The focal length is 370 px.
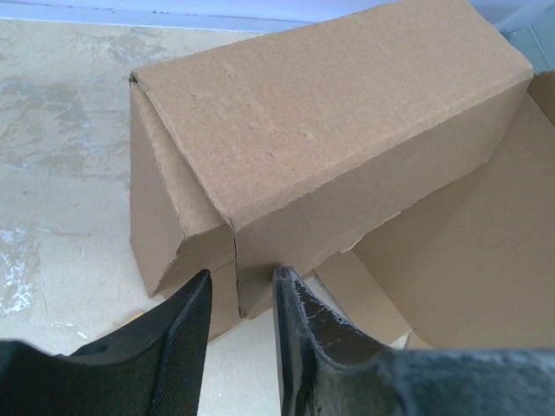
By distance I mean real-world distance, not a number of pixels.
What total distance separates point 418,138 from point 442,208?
0.504 ft

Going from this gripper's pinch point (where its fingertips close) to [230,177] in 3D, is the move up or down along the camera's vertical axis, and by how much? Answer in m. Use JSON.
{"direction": "up", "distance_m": 0.036}

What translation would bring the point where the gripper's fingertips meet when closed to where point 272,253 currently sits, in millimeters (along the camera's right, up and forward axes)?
(10, 8, -8)

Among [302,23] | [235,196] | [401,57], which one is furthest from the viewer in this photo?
[302,23]

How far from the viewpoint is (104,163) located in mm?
363

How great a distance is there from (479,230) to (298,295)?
21.3cm

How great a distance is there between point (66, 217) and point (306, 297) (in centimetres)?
30.5

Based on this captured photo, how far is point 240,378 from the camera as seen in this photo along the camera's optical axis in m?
0.352

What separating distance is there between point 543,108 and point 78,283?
360mm

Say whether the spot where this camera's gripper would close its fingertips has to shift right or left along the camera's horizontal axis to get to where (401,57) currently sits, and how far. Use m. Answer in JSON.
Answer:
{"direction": "right", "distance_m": 0.067}

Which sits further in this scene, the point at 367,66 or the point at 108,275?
the point at 108,275

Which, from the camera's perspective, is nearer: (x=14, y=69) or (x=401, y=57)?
(x=401, y=57)

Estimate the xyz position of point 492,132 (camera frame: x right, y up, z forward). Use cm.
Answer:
(11.5, 4.1, 20.2)

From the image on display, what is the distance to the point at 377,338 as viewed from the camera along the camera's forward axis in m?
0.407

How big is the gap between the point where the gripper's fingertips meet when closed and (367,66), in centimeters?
10.0

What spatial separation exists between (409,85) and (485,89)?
1.48 inches

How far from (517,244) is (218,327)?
0.840ft

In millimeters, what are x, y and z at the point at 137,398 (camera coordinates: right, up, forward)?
(-24, -32, 61)

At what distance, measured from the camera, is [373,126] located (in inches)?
5.73

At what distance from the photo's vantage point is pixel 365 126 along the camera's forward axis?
14.4 centimetres

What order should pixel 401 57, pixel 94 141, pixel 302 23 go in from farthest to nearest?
pixel 302 23
pixel 94 141
pixel 401 57

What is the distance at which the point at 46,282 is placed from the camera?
1.038 ft

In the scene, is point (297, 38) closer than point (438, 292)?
Yes

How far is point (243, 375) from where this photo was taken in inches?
13.92

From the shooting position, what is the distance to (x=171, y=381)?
82 millimetres

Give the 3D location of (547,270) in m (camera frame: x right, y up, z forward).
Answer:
(0.178, -0.042, 0.248)

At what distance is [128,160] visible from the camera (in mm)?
373
